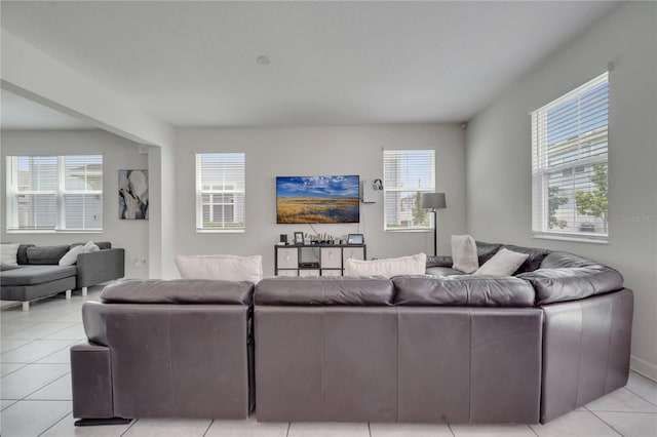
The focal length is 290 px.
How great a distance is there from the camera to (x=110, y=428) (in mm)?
1558

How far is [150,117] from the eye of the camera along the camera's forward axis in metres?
4.45

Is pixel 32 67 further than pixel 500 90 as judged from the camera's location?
No

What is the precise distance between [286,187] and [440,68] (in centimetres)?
299

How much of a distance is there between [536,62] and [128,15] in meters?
3.85

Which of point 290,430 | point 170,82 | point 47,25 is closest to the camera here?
point 290,430

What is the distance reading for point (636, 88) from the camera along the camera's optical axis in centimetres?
209

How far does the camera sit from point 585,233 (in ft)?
8.45

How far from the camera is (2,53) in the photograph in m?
2.44

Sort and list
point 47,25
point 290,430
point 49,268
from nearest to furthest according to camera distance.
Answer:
point 290,430
point 47,25
point 49,268

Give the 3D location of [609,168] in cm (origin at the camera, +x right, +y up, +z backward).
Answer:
(226, 40, -231)

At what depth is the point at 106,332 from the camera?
1.51 m

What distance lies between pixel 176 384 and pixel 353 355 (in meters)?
0.95

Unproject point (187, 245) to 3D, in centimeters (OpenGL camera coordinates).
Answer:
(-257, -50, -522)

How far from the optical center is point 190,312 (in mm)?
1490

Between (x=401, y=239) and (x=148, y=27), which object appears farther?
(x=401, y=239)

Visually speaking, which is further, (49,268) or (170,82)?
(49,268)

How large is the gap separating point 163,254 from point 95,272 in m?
0.98

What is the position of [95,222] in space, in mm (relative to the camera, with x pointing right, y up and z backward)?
(-4243, -66, -5227)

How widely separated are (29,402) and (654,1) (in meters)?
4.91

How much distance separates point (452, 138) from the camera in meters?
5.05

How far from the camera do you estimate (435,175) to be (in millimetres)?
5070

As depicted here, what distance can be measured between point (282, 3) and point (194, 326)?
7.66 feet
